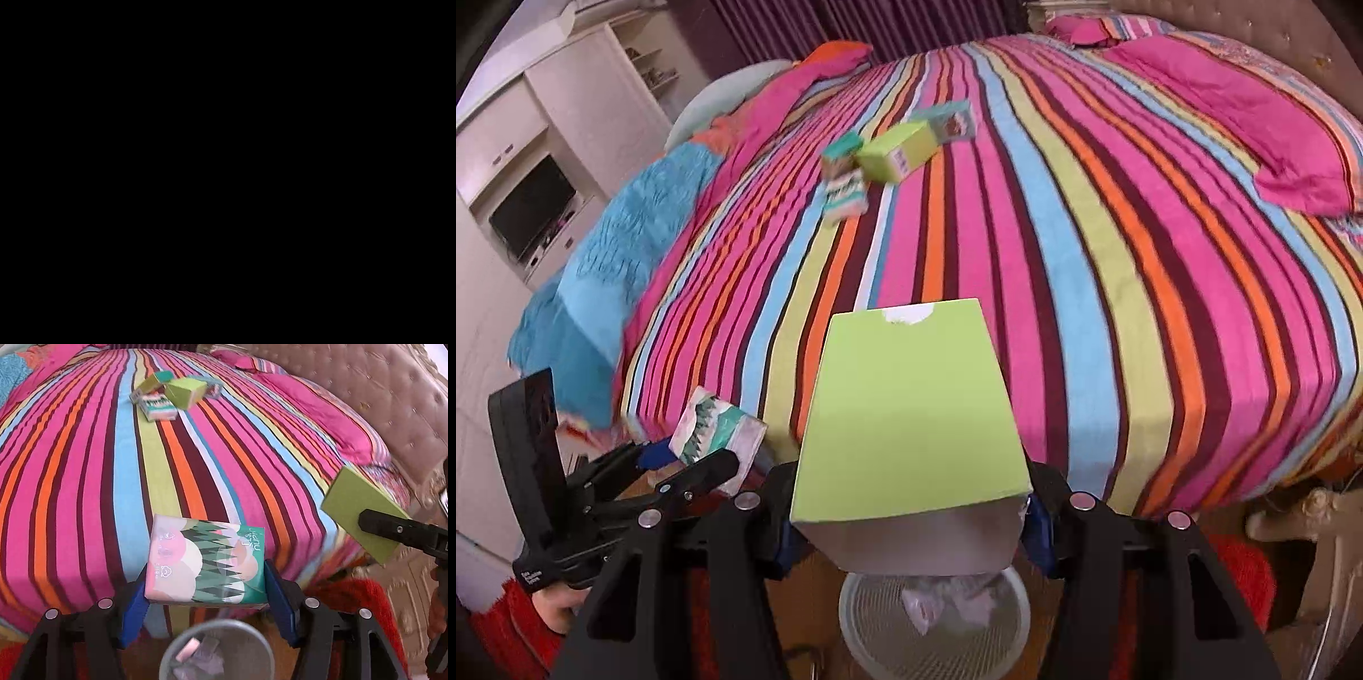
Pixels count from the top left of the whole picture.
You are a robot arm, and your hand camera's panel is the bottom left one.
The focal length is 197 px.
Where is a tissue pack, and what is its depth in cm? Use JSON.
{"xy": [205, 562], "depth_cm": 10.2}
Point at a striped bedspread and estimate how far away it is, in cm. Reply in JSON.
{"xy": [81, 470], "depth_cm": 19.5}
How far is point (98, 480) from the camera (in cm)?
19.3
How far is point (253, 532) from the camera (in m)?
0.116
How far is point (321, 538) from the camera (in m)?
0.247
